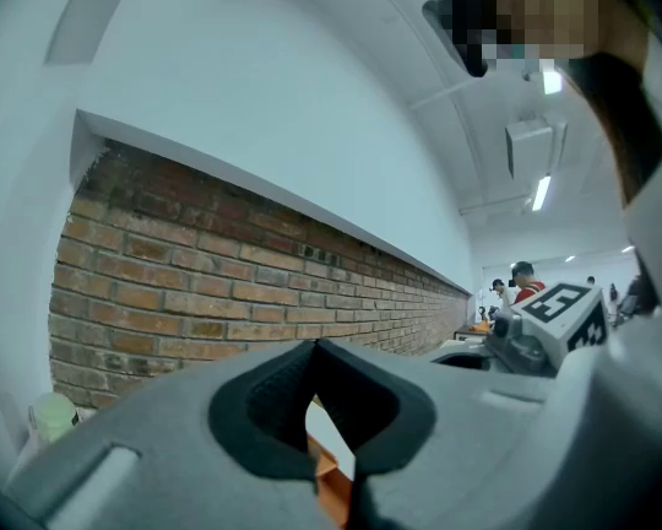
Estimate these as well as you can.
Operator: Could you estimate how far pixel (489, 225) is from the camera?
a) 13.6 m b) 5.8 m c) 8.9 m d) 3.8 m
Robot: d
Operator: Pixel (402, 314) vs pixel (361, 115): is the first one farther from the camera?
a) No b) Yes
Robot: b
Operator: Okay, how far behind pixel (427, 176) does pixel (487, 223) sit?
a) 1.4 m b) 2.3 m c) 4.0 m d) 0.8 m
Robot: b
